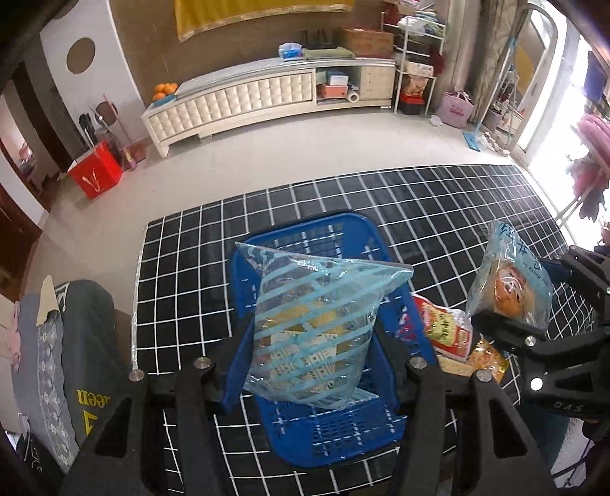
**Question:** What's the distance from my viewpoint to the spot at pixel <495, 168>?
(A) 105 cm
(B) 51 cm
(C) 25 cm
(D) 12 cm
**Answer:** B

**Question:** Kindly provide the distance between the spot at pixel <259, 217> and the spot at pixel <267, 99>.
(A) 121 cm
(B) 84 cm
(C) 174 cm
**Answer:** A

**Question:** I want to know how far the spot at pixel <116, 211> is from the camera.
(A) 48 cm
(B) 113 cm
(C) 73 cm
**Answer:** B

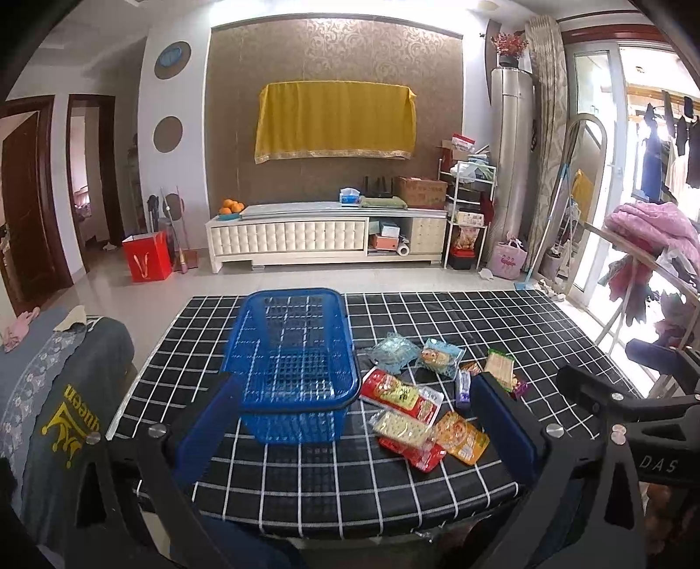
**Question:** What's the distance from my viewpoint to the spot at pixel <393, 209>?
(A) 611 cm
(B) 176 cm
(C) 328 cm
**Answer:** B

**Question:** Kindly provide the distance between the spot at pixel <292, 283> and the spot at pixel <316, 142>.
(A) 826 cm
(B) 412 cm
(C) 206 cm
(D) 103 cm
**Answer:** D

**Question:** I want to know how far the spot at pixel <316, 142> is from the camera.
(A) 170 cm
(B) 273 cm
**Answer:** A

